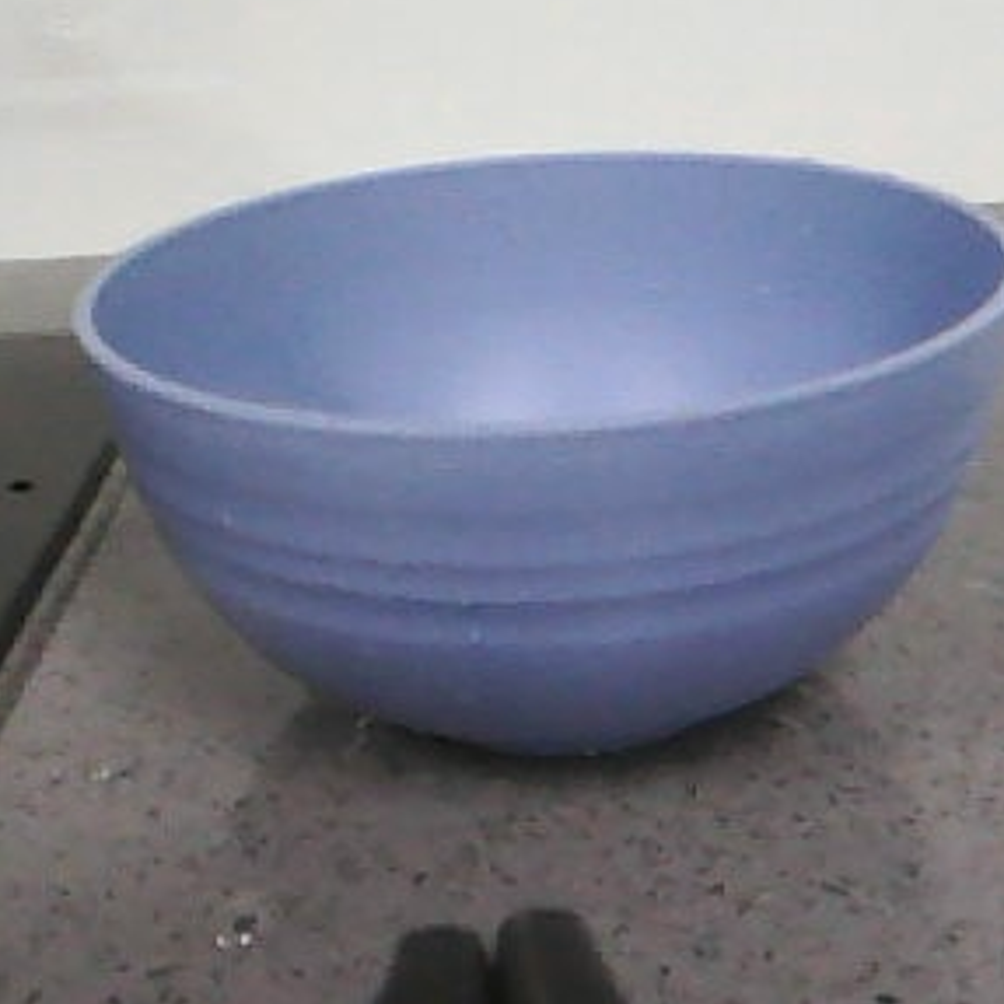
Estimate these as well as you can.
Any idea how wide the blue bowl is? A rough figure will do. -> The blue bowl is approximately 5 inches in width.
